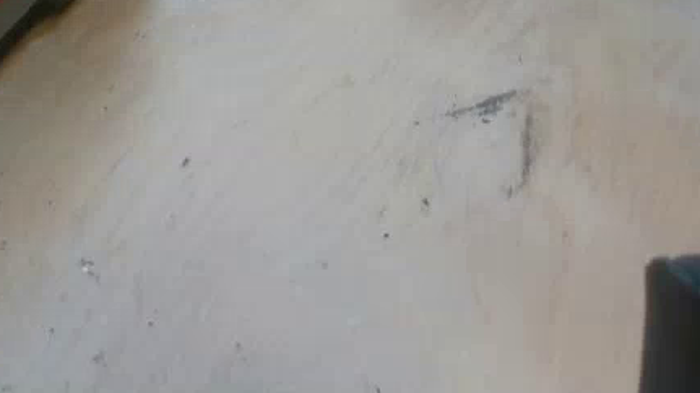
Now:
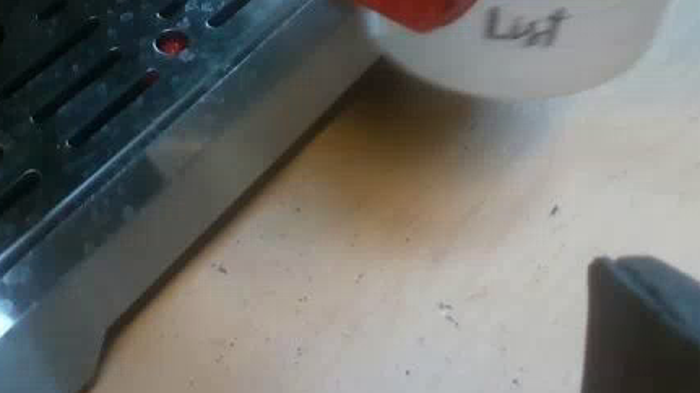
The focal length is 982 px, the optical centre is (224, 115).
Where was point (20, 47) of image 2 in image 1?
out of view
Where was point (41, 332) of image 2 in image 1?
out of view
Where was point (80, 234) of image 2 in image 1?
out of view
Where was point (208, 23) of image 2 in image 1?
out of view
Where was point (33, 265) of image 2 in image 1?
out of view
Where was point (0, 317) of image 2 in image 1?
out of view
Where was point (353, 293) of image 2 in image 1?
out of view
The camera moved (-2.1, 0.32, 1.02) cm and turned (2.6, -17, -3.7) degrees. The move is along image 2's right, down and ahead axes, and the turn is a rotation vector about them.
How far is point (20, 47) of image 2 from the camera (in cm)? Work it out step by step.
Match in image 1: out of view, so can't triangulate
Depth by eye ≈ 30.4 cm
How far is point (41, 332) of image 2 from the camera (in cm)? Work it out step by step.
Match in image 1: out of view, so can't triangulate
Depth by eye ≈ 25.4 cm
